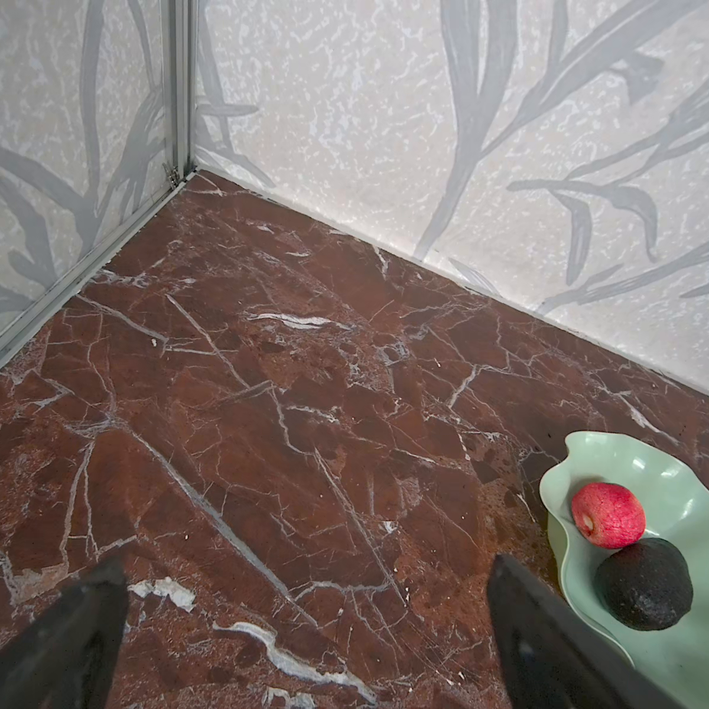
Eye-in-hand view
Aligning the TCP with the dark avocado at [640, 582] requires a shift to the right.
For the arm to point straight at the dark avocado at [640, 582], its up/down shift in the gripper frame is 21.7 centimeters down.
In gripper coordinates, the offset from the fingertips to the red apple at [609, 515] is 27.7 centimeters to the right, 19.5 centimeters down and 19.4 centimeters forward.
